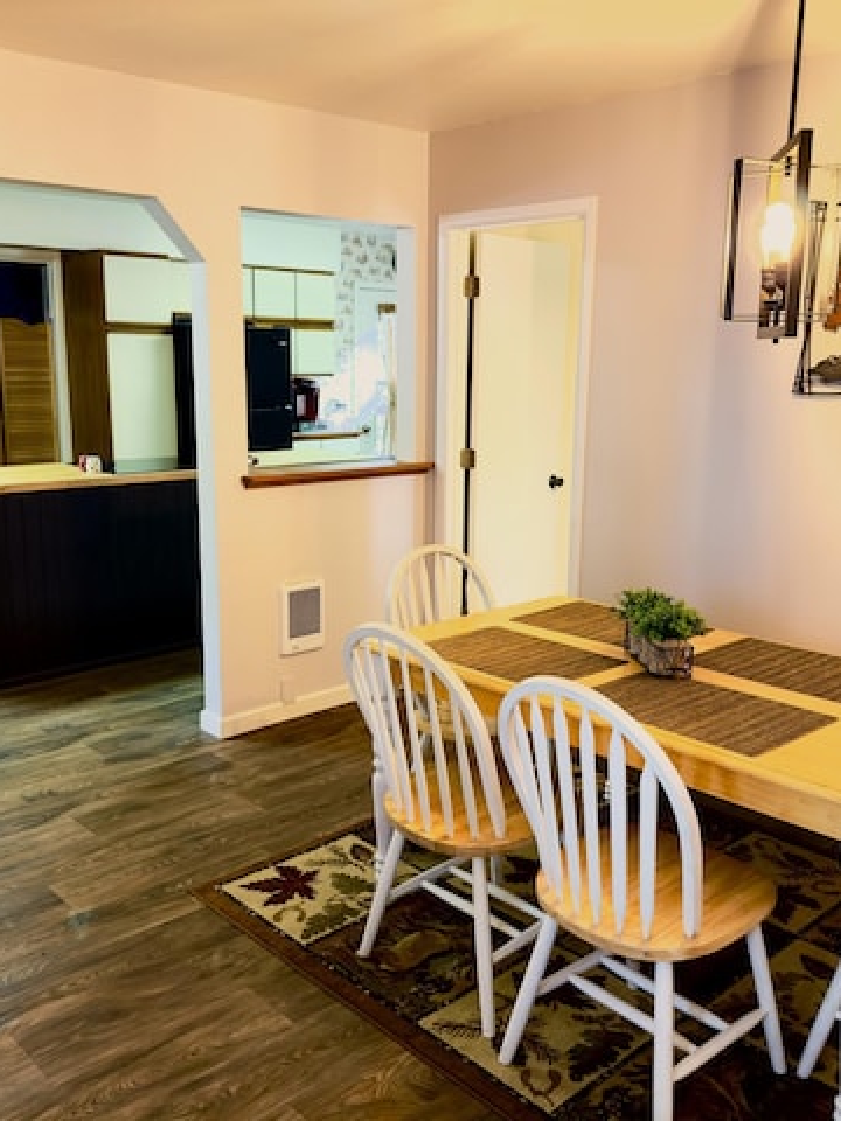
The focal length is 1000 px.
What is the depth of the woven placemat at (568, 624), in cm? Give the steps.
Endpoints: (513, 619), (625, 643)
Real size ≈ 35.1 cm
Size in pixels = √((625 − 513)² + (643 − 619)²) = 115 px
Distance = focal length × real size ÷ size in pixels = 1000 × 35.1 ÷ 115 = 305.2 cm
